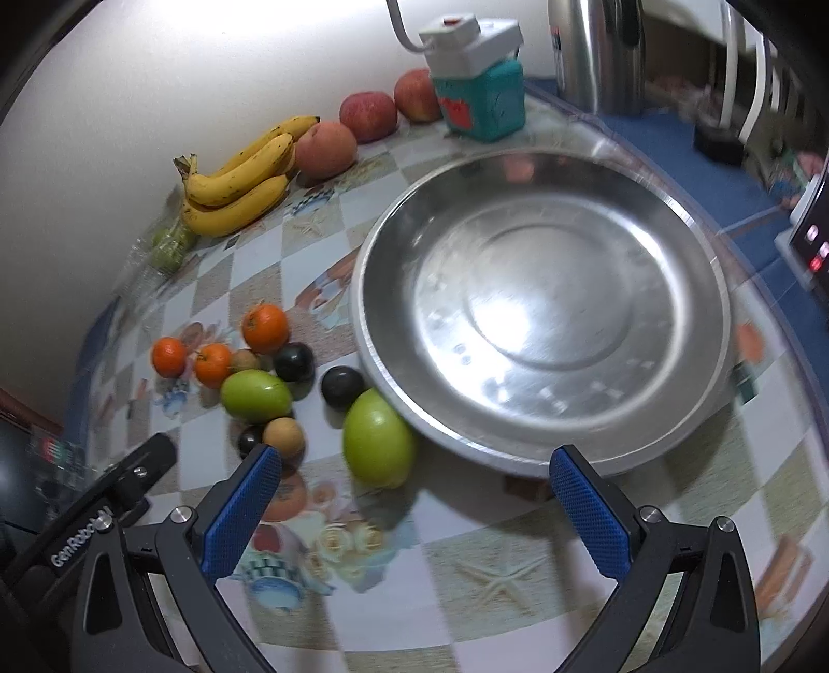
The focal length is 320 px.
Considering only the image's vertical axis, the way the orange at x=266, y=330 lies from the large green fruit at x=378, y=444 is up.
Compared with the large green fruit at x=378, y=444, the steel bowl at x=539, y=300 sits to the right in the photo.
Which way the orange at x=266, y=330 moves to reach the steel bowl at x=539, y=300, left or right in the image: right.
The steel bowl at x=539, y=300 is the target; the vertical direction the large green fruit at x=378, y=444 needs to travel in the image is up.
the large green fruit at x=378, y=444 is the destination; in depth from the camera, the orange at x=266, y=330 goes closer
